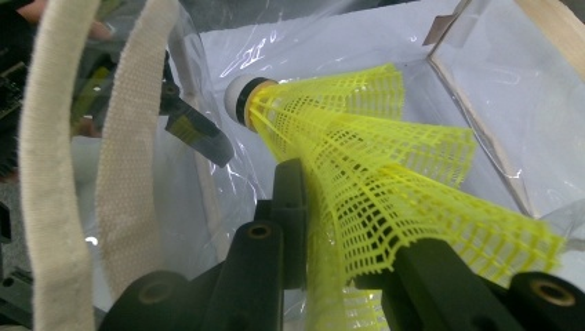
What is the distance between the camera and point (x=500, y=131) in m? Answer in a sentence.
The camera is 0.271 m from point (x=500, y=131).
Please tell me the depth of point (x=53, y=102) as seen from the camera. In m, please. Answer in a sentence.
I'd estimate 0.069 m.
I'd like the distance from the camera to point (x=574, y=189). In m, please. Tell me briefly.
Close to 0.251 m.
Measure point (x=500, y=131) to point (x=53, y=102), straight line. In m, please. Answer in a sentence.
My estimate is 0.318 m.
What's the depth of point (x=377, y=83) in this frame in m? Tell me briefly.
Close to 0.132 m.
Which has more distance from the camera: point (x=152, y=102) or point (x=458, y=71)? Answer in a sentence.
Point (x=458, y=71) is more distant.
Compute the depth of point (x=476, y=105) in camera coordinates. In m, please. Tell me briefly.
Looks like 0.282 m.
